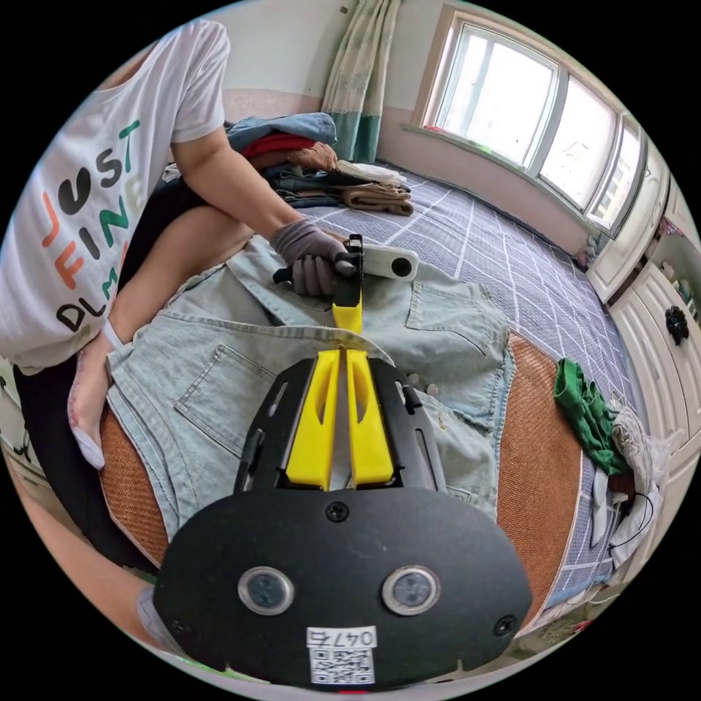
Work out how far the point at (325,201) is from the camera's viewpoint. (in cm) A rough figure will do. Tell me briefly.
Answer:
Somewhere near 63 cm.
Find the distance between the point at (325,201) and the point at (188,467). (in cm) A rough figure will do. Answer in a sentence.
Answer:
I'd say 84 cm.
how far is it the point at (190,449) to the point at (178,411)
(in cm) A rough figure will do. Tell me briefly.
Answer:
Just about 6 cm.
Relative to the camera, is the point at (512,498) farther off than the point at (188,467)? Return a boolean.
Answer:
True
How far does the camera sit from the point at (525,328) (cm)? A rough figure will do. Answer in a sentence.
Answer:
It's 47 cm away.
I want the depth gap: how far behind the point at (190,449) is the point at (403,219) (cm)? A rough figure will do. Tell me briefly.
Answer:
Estimated 47 cm.
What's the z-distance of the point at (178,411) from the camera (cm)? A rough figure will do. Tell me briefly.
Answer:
Somewhere near 23 cm.
